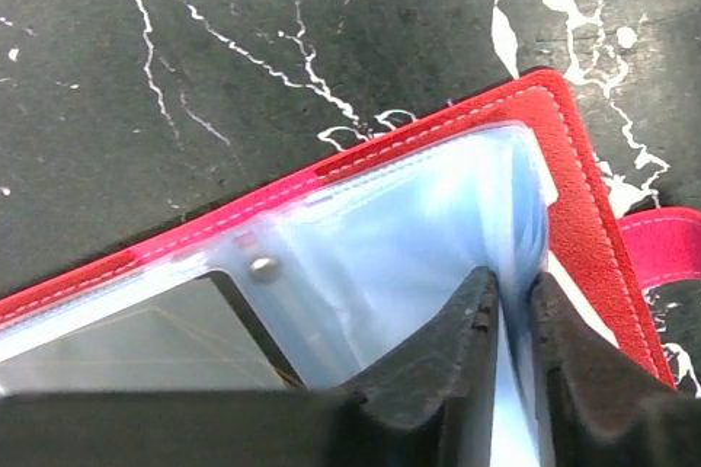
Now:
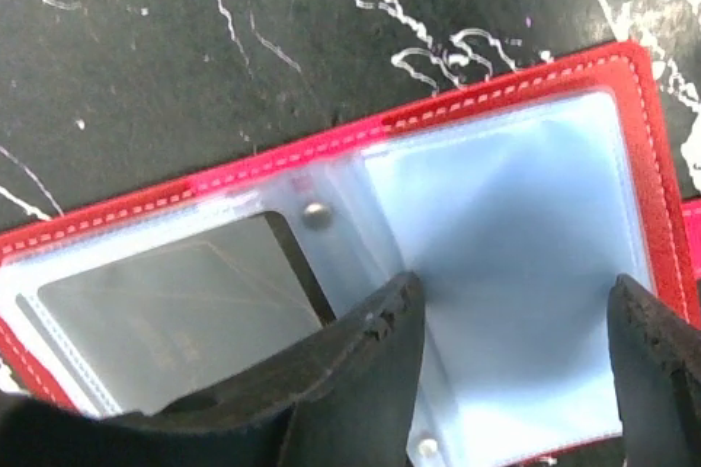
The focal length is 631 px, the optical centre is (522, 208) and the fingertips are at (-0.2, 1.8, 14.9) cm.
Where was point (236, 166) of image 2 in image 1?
[178, 231]
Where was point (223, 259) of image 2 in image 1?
[173, 322]
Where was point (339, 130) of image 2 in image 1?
[276, 184]
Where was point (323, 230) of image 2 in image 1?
[272, 283]
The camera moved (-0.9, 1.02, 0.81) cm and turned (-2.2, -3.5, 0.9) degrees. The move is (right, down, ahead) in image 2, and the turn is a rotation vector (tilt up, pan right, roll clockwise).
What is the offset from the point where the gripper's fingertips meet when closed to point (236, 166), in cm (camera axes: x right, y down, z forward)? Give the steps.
Same point in image 1: (178, 231)
Lens distortion: small
With the camera's turn undone = (178, 231) rotated by (2.2, 3.5, -0.9) degrees = (227, 211)
Shift in y = 211 - 166 = 45 px
Pixels from centre = 211 - 208 = 3 px
Depth = (focal length * move down - pixels from centre * move ahead) / shift = (631 * 1.02 - 3 * 0.81) / 45 = (643.62 - 2.43) / 45 = 641.19 / 45 = 14.2 cm
Right of the camera = (x - centre x) * depth / focal length = (236 - 522) * 14.2 / 631 = -6.4 cm
Down from the camera = (y - centre y) * depth / focal length = (166 - 208) * 14.2 / 631 = -0.9 cm
From the fingertips = (right, down, depth) - fingertips = (-6.4, -0.9, 14.2) - (-0.2, 1.8, 14.9) = (-6.2, -2.7, -0.7) cm
Would closing now pinch that exact spot? no
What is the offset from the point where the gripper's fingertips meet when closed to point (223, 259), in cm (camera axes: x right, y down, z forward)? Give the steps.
Same point in image 1: (173, 322)
Lens distortion: small
With the camera's turn undone = (173, 322) rotated by (2.2, 3.5, -0.9) degrees = (225, 299)
Shift in y = 299 - 259 = 40 px
Pixels from centre = 299 - 208 = 91 px
Depth = (focal length * move down - pixels from centre * move ahead) / shift = (631 * 1.02 - 91 * 0.81) / 40 = (643.62 - 73.71) / 40 = 569.91 / 40 = 14.2 cm
Right of the camera = (x - centre x) * depth / focal length = (223 - 522) * 14.2 / 631 = -6.7 cm
Down from the camera = (y - centre y) * depth / focal length = (259 - 208) * 14.2 / 631 = 1.1 cm
From the fingertips = (right, down, depth) - fingertips = (-6.7, 1.1, 14.2) - (-0.2, 1.8, 14.9) = (-6.5, -0.7, -0.7) cm
Would closing now pinch that exact spot? no
